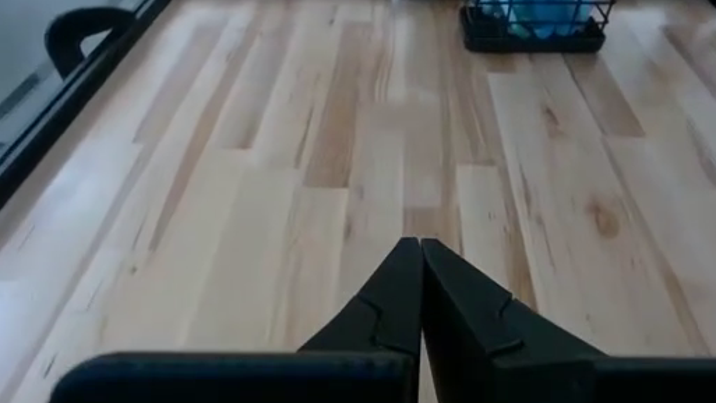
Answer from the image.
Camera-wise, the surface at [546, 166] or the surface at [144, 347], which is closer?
The surface at [144, 347].
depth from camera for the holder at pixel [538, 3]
Roughly 46.5 centimetres.
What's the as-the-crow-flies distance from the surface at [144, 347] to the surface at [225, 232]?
Roughly 9.5 centimetres.
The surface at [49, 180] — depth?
Roughly 38.7 centimetres.
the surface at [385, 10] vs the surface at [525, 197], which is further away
The surface at [385, 10].
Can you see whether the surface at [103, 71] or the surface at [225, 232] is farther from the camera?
The surface at [103, 71].
